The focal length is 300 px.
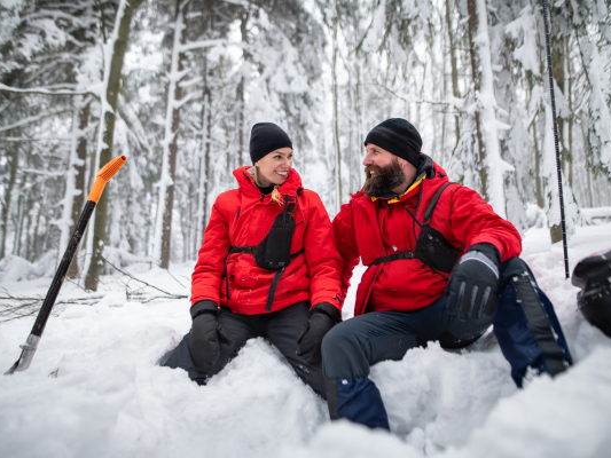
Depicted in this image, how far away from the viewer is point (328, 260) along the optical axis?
2275 millimetres

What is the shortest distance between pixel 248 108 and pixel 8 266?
9852 millimetres

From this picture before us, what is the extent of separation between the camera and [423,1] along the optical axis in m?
4.63

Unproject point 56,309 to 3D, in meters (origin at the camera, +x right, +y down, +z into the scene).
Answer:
(-2.99, 0.97, 3.51)

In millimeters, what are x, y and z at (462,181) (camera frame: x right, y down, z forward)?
(2991, -907, 5729)

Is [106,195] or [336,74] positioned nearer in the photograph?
[106,195]

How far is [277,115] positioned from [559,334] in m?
8.40

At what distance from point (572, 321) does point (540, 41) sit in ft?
16.8

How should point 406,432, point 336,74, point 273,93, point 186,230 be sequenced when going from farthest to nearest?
point 186,230, point 336,74, point 273,93, point 406,432

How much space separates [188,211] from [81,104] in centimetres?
1283

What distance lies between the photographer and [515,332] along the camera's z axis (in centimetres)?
142

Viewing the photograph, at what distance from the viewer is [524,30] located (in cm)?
447

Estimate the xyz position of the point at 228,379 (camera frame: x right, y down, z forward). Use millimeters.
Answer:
(-497, 971, 1903)

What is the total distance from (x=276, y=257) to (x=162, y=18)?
11301 mm

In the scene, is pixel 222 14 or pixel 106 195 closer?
pixel 106 195

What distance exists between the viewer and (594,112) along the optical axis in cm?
553

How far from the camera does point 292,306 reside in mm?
2243

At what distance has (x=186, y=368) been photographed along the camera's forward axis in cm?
196

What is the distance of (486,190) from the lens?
14.0 feet

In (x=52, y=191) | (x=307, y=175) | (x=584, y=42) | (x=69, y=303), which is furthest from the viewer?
(x=52, y=191)

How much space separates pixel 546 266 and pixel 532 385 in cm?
206

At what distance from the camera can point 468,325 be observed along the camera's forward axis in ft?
5.86

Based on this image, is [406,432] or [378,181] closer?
[406,432]
